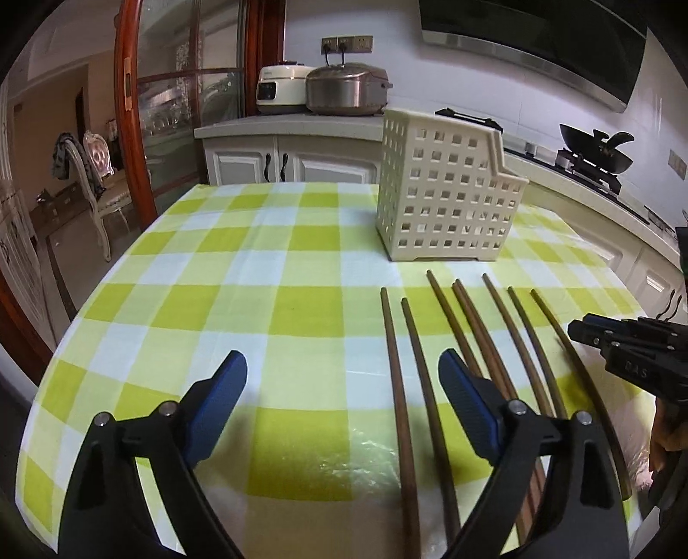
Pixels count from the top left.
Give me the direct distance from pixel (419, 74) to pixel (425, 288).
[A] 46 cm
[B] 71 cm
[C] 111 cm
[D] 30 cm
C

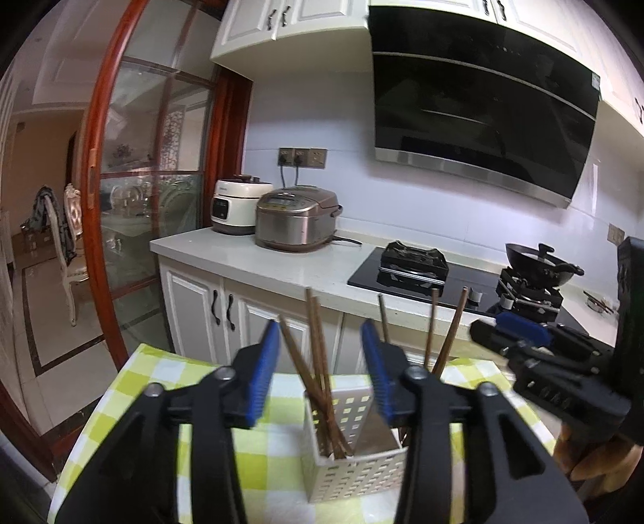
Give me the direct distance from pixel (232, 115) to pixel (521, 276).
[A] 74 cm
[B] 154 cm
B

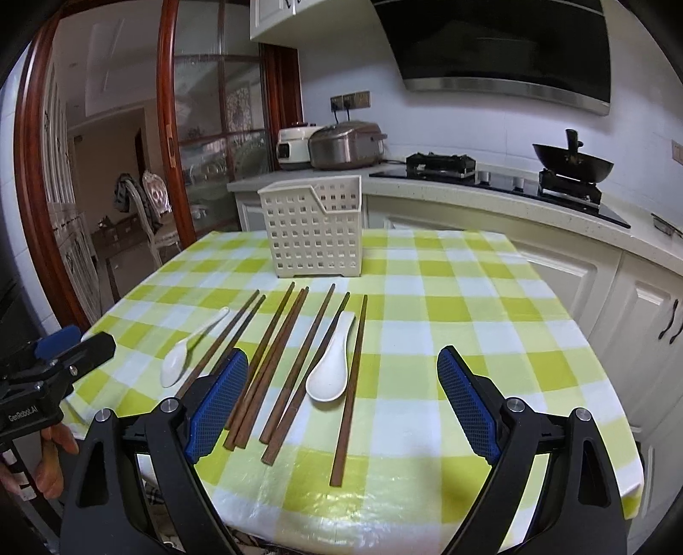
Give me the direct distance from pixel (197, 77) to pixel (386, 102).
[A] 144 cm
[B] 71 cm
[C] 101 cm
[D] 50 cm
C

